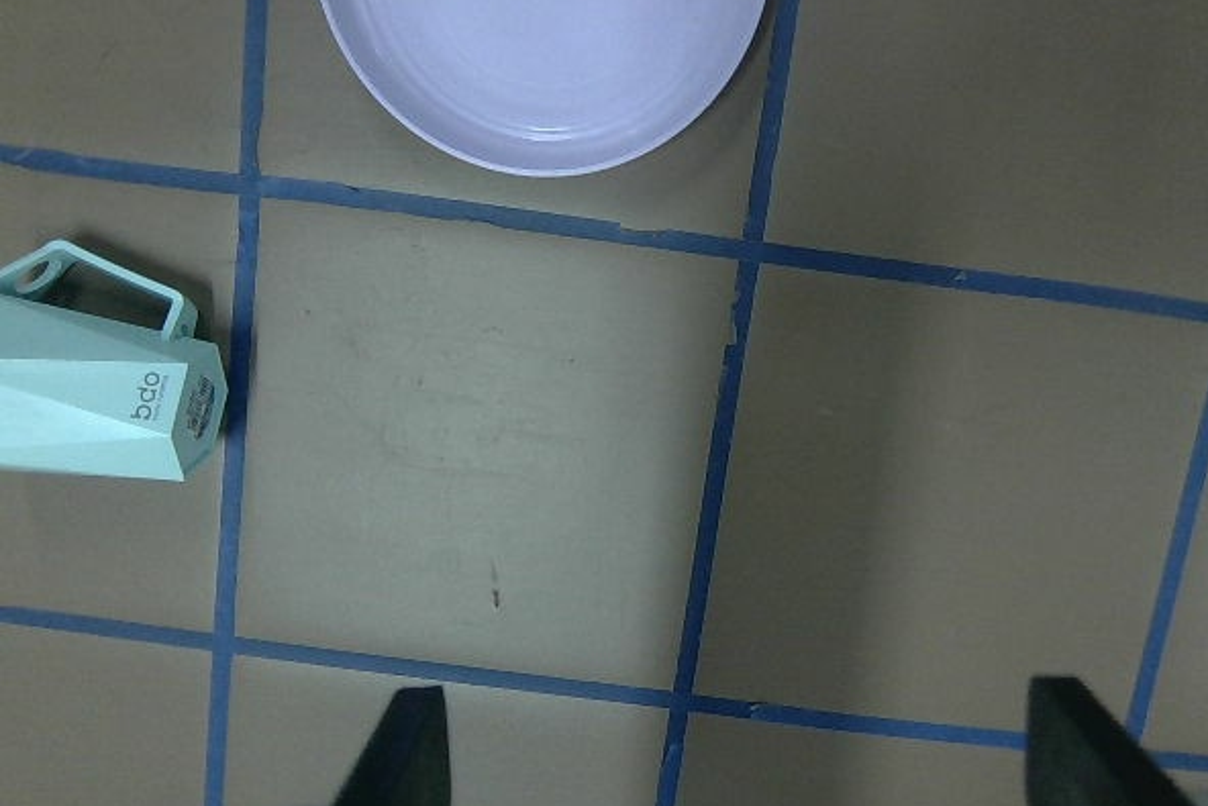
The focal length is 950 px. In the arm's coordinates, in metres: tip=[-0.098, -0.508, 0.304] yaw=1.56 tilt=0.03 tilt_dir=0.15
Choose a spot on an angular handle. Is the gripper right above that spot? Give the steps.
Angular handle: at (52, 262)
Going straight down, the gripper lands at: (685, 392)
Error right in the image ≈ -0.301 m
Error up in the image ≈ 0.070 m
Image right, in the arm's axes = (cos(yaw), sin(yaw)) = (cos(1.56), sin(1.56)) = (0.011, 1.000)
Image up, in the arm's axes = (-sin(yaw), cos(yaw)) = (-1.000, 0.011)
Move = error right × image right + error up × image up = -0.301 × (0.011, 1.000) + 0.070 × (-1.000, 0.011) = (-0.073, -0.300) m
Goal = tip + move = (-0.098, -0.508) + (-0.073, -0.300) = (-0.171, -0.808) m
Length of the move = √((-0.073)² + (-0.300)²) = 0.309 m
Lined up (within 0.02 m)? 0.309 ≥ 0.02, so no
